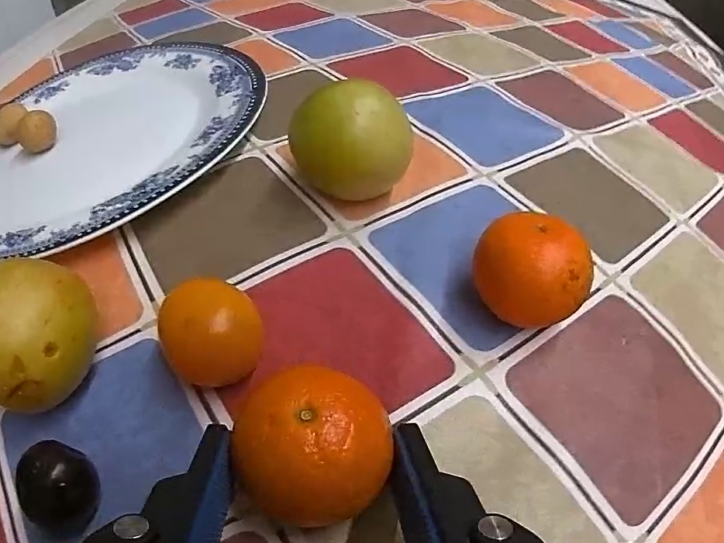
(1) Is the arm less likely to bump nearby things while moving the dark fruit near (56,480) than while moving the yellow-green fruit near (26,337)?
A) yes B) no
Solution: A) yes
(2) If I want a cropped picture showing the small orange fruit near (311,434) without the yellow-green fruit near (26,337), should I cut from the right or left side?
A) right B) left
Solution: B) left
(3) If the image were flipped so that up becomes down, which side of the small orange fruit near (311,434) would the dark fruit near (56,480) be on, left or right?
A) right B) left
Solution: B) left
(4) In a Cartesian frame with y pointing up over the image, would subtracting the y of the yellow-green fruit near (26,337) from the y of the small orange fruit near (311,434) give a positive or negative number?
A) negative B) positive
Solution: A) negative
